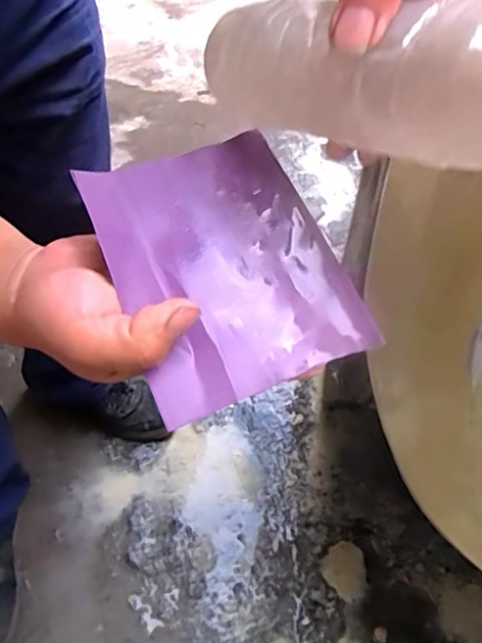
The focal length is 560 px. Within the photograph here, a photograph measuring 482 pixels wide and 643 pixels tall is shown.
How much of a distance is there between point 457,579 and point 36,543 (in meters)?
0.596

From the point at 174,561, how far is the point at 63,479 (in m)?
0.213

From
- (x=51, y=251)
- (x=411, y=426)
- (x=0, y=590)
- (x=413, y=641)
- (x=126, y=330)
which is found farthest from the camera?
(x=413, y=641)

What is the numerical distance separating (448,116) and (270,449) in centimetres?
78.0

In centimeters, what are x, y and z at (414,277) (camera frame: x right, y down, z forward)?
(13.9, -3.6, 45.2)

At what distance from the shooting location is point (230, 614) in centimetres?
76.0

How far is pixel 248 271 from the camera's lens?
286mm

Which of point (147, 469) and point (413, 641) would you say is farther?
point (147, 469)

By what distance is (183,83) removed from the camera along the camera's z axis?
180.7cm

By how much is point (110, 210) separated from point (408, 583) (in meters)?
0.755

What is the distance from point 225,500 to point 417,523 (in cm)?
28.8

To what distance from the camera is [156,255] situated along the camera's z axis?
0.908ft

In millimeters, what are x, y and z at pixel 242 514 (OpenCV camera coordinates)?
(1, 285, 854)

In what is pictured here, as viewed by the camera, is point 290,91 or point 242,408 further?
point 242,408

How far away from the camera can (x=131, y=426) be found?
0.879 meters

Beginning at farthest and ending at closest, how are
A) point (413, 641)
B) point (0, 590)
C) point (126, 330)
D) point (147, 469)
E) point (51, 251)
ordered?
point (147, 469)
point (413, 641)
point (0, 590)
point (51, 251)
point (126, 330)

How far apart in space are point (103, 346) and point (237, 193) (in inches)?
4.56

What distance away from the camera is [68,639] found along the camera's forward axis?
2.395 feet

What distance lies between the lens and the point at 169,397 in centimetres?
25.2

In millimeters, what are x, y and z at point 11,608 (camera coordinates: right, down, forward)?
(-288, 357, 711)

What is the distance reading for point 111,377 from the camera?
0.259 metres

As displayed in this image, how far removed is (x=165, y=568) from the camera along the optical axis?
0.793 m
